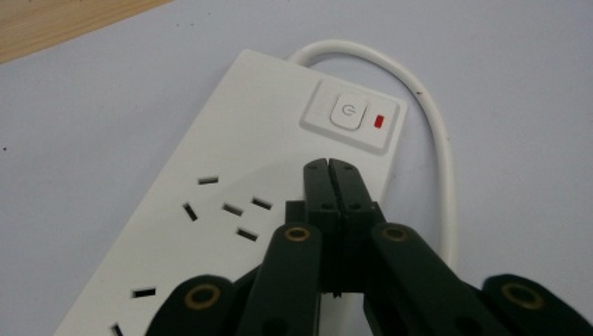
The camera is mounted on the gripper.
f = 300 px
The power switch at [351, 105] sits 13 cm from the camera.
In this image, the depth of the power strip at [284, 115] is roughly 13 cm.
